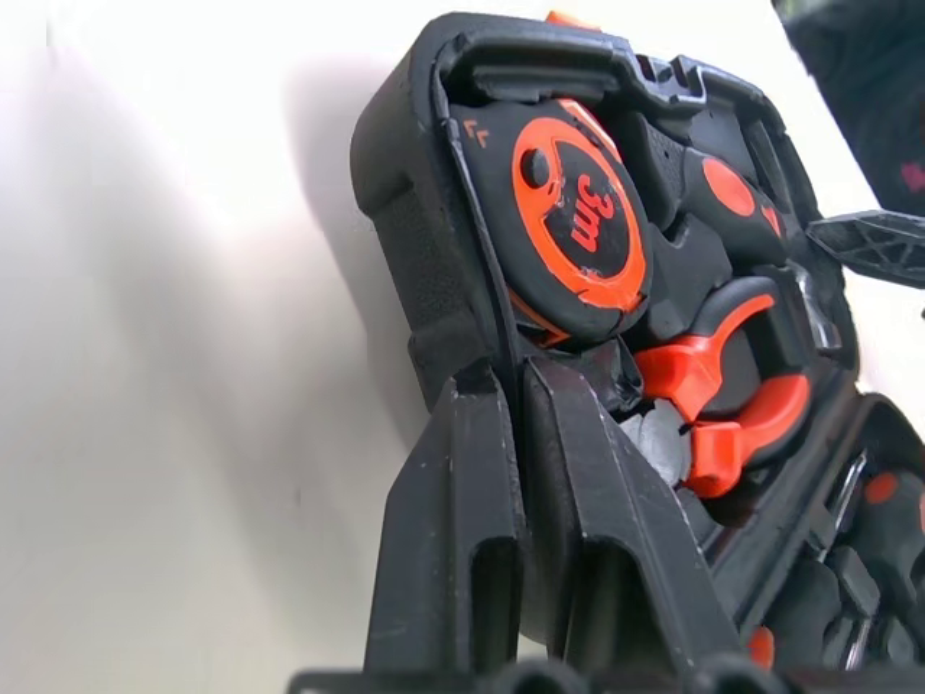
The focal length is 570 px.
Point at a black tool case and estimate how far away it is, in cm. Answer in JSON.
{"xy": [604, 555], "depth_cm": 6.0}
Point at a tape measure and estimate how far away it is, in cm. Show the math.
Pixel: (564, 213)
Edge pixels: (527, 105), (605, 338)
Size in pixels = √((605 - 527)² + (338 - 105)²) = 246 px
Real size ≈ 5.2 cm
Distance = focal length · real size / size in pixels = 570 · 5.2 / 246 = 12.0 cm
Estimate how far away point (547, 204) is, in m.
0.113
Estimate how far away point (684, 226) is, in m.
0.158
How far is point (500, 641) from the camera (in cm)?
6.2
